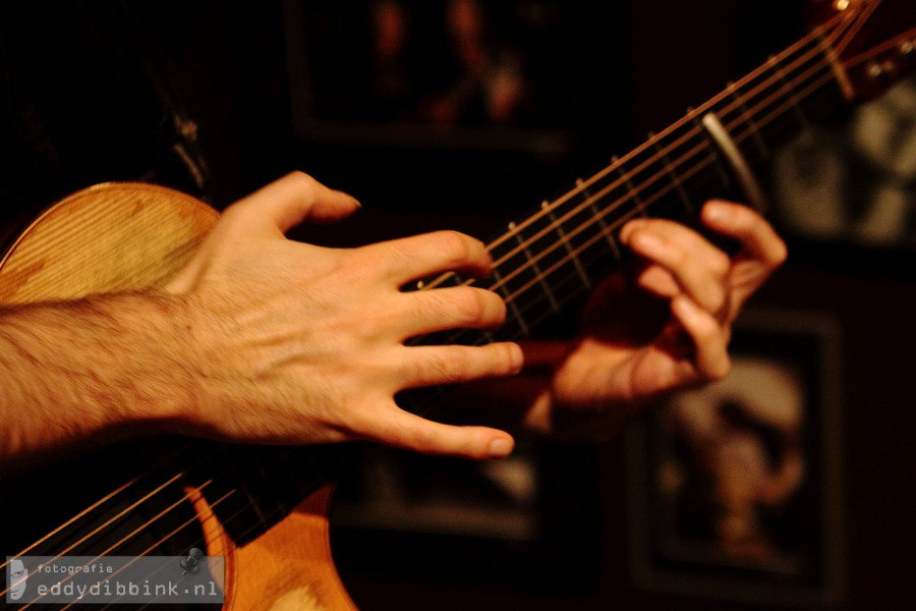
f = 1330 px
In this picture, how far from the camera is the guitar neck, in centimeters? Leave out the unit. 79.9
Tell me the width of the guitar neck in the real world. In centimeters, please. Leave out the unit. 5.3
